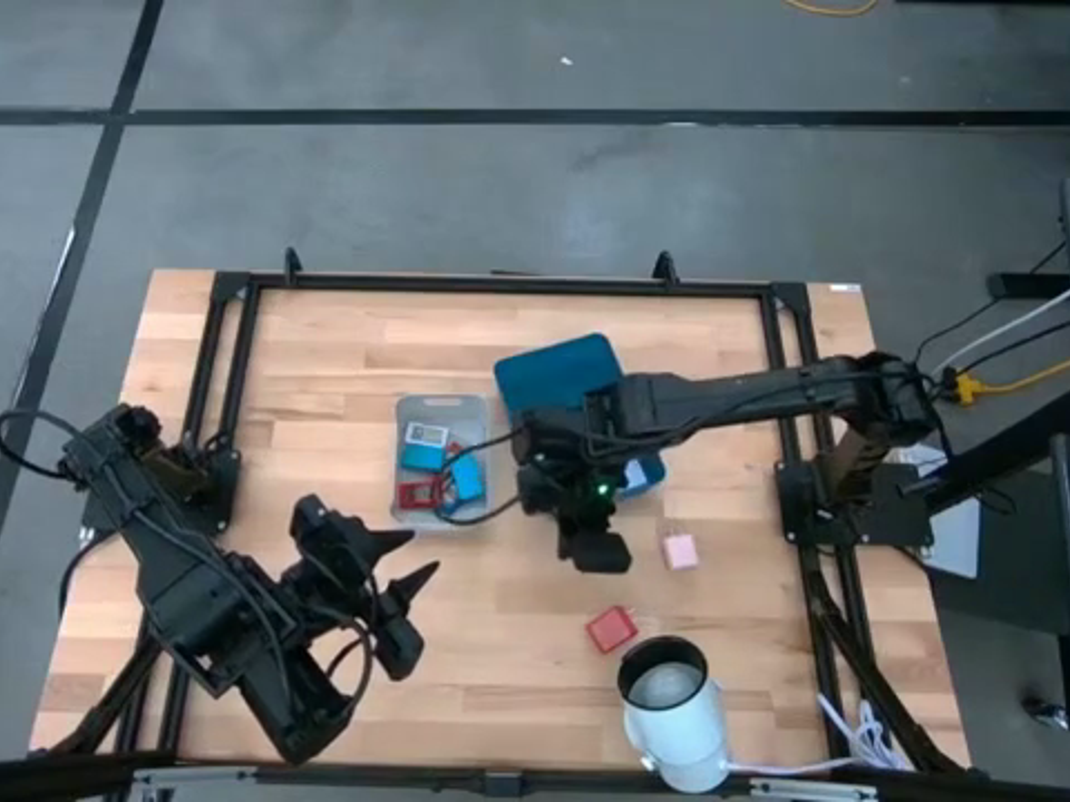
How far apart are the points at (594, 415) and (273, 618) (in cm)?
35.9
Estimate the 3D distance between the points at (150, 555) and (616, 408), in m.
0.428
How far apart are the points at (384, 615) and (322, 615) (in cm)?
5.2
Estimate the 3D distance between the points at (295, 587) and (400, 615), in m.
0.089
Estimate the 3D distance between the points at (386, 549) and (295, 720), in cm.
21.2
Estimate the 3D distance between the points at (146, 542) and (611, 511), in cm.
47.6
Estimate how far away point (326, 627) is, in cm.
59.1
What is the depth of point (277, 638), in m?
0.524
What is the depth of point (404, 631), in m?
0.583
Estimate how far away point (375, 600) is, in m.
0.608
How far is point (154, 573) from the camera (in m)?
0.511
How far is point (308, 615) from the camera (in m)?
0.573
